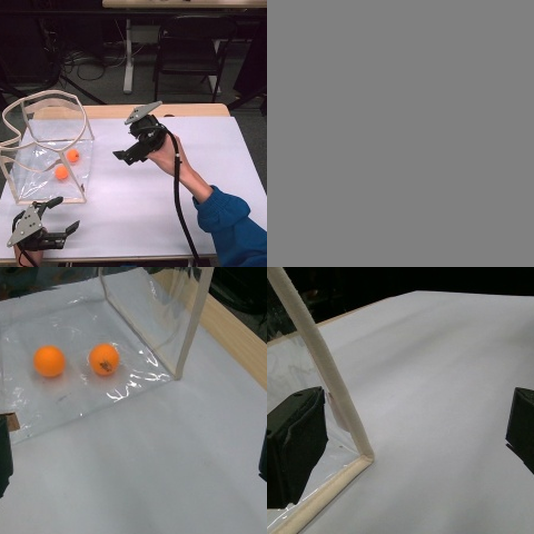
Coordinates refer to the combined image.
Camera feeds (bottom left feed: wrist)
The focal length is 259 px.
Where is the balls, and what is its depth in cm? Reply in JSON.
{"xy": [49, 360], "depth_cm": 32.4}
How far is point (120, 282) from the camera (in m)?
0.47
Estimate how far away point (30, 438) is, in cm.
29.9
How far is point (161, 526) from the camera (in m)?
0.26
